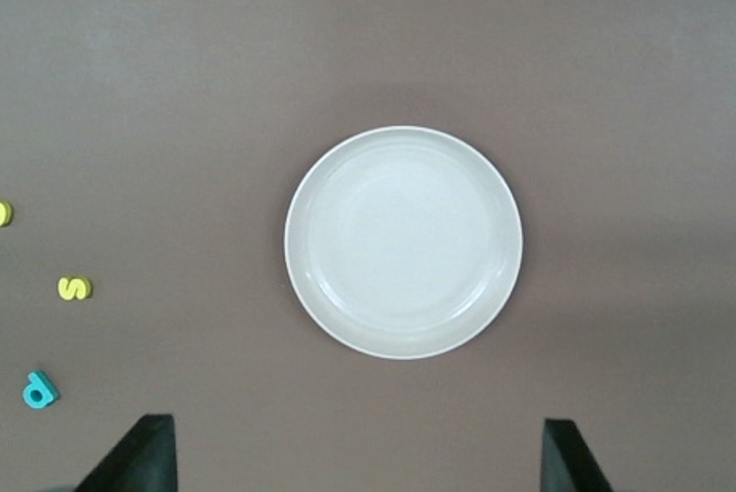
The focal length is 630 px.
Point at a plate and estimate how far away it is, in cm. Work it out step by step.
Location: (403, 239)
Edge pixels: (285, 242), (522, 242)
Size in the image = 522 - 285 = 237 px
Real size ~ 19.8 cm
Depth = focal length * real size / size in the image = 630 * 19.8 / 237 = 52.6 cm
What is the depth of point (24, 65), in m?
0.525
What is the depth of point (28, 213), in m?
0.543
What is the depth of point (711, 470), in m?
0.573
